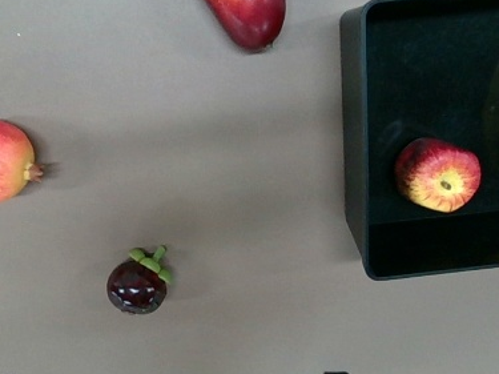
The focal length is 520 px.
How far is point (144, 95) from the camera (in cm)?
50.0
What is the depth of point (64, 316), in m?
0.581
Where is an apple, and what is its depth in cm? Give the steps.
Position in the image: (437, 175)
Edges: (397, 159), (476, 190)
Span in the image = √((476 − 397)² + (190 − 159)²) = 85 px
Real span ≈ 7.5 cm
Distance from the camera = focal length × real span / span in the image = 520 × 7.5 / 85 = 45.9 cm
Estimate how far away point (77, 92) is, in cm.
49.8
